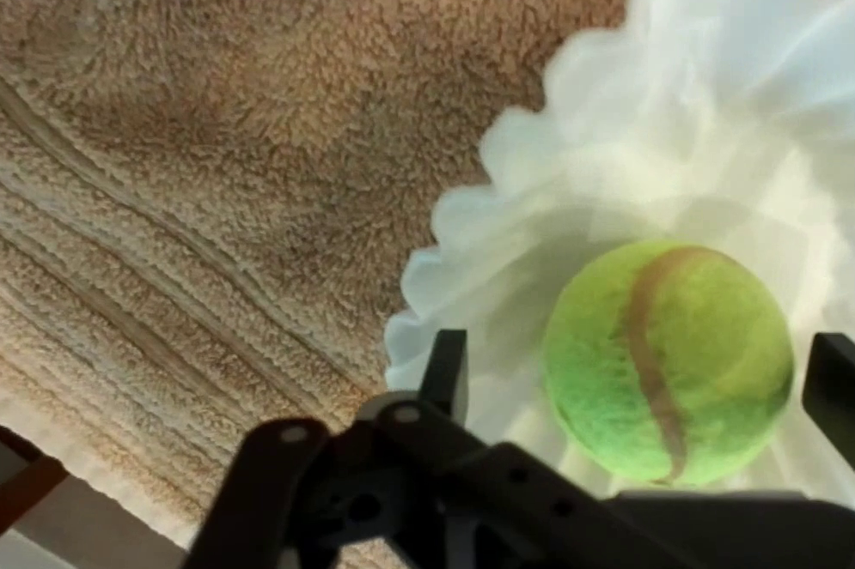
<question>Compute the depth of the fluted white plate in camera coordinates. Give it in inches. Number only.</question>
<answer>5.5</answer>
<question>What's the minimum gripper opening that fits around the yellow-green tennis ball (inches)? Number only.</question>
<answer>2.3</answer>
<question>How much distance lies between the yellow-green tennis ball @ (670,360) and the fluted white plate @ (735,69), point to point (inches)? Number only.</question>
<answer>2.6</answer>
